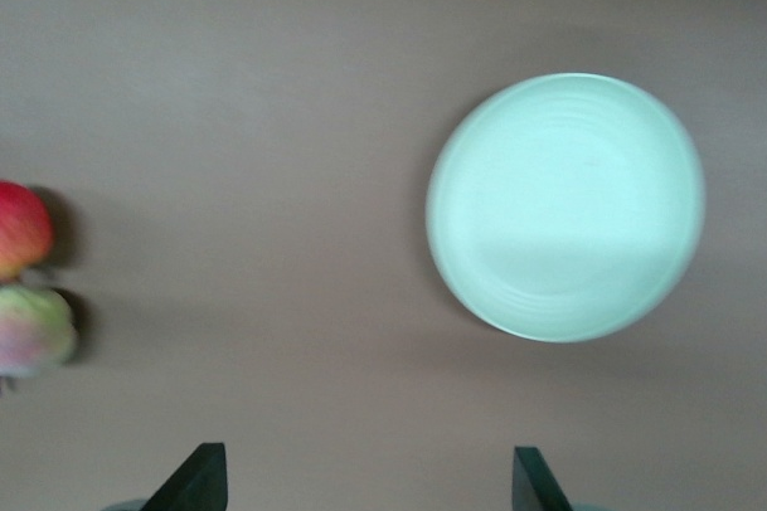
Is 'go left' good advice for getting the gripper to the peach, judging by the camera view? -> yes
In a y-up frame laid over the photo, is the y component of the offset vector from the peach toward the red fruit @ (x=23, y=228) negative or positive? -> positive
